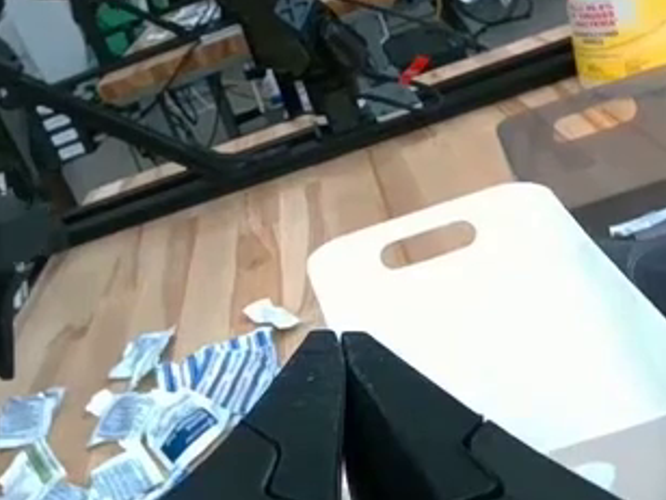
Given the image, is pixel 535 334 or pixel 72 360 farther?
pixel 72 360

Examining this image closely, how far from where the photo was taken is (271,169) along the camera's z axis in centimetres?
77.3

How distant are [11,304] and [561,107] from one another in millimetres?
412

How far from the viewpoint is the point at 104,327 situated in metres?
0.591

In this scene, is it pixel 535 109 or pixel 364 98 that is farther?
pixel 364 98

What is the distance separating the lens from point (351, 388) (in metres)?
0.090

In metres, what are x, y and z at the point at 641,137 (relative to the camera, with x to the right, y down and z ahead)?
(0.214, -0.079, 0.505)

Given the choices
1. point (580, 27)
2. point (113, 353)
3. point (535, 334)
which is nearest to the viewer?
point (535, 334)

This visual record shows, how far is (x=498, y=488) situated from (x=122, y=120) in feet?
2.482

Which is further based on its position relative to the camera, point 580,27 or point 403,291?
point 580,27

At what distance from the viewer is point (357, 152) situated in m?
0.759

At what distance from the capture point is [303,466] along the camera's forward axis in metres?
0.066

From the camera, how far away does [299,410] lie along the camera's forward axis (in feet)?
0.255

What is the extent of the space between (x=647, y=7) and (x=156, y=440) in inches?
20.69

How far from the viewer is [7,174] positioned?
75.3cm

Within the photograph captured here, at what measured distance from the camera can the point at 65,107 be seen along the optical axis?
0.748 metres

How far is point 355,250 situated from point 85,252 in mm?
461

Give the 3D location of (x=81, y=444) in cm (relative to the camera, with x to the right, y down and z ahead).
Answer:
(-16.7, 12.9, 45.3)

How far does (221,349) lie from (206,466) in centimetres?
43.1

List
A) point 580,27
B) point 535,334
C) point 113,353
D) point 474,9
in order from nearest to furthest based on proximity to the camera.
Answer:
point 535,334
point 113,353
point 580,27
point 474,9

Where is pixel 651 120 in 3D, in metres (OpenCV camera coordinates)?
(0.220, -0.090, 0.501)

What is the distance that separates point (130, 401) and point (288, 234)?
224 millimetres

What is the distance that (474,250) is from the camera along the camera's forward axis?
1.359ft
